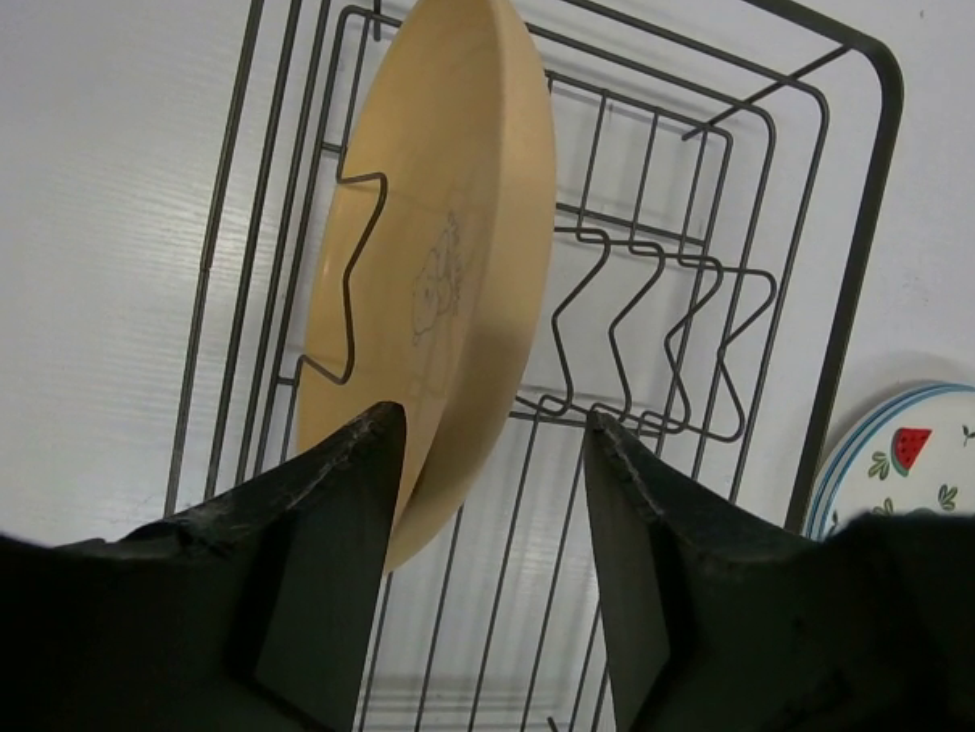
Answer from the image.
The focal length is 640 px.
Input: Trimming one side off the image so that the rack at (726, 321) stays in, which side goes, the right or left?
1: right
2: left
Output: 2
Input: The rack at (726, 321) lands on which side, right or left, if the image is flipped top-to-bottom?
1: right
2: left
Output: 1
